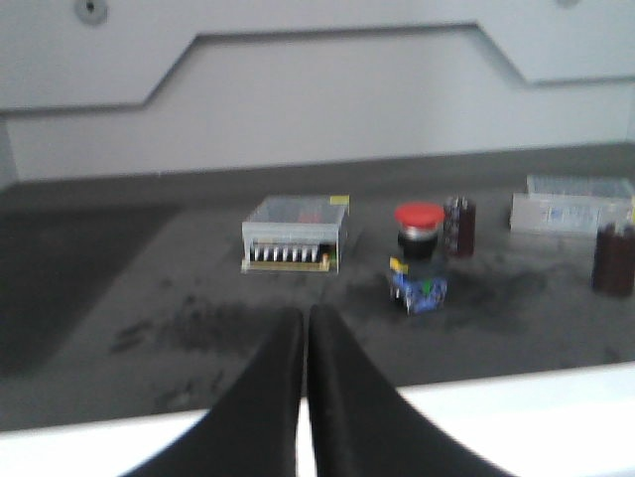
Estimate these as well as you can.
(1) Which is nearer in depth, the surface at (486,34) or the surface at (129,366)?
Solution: the surface at (129,366)
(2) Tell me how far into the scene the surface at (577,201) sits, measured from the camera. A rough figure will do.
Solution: 52 cm
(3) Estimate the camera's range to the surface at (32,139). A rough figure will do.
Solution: 91 cm
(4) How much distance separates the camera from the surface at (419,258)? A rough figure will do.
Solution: 38 cm
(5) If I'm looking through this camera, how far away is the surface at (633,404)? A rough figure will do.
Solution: 25 cm
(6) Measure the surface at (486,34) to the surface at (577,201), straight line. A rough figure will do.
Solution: 51 cm
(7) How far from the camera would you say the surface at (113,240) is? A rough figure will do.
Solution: 59 cm
